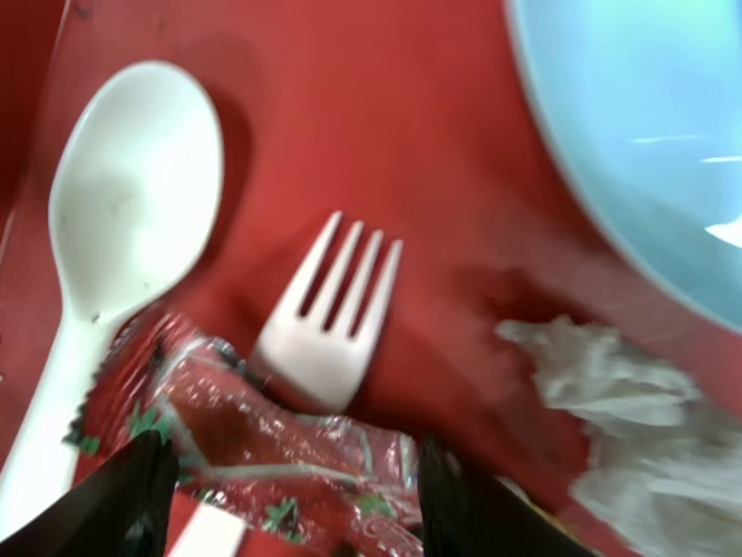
1. Looking from the camera, on which side of the white spoon at column 138, row 177 would you fail to find the crinkled red wrapper at column 311, row 474, left or right?
left
2. Sweeping across the image from its right edge, which of the white spoon at column 138, row 177 or the white fork at column 311, row 356 would the gripper draw level with first?
the white fork
3. If this image were a map with north pointing up, which of the white spoon at column 138, row 177 or the white fork at column 311, row 356 would lie further north?
the white spoon
